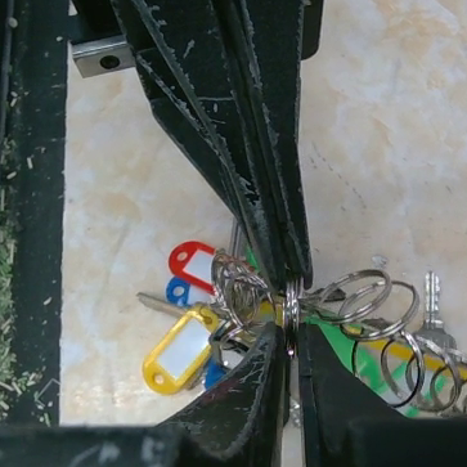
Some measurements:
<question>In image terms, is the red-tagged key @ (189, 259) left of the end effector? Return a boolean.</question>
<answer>True</answer>
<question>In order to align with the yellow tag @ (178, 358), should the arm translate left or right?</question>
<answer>Left.</answer>
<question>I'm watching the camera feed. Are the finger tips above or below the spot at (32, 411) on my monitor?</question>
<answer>Above.</answer>
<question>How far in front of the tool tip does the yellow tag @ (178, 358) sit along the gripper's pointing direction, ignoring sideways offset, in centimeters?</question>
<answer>4 cm.</answer>
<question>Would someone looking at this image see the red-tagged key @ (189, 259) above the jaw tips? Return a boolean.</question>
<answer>True.</answer>
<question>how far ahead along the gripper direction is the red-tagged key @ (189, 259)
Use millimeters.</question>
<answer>88 mm.</answer>
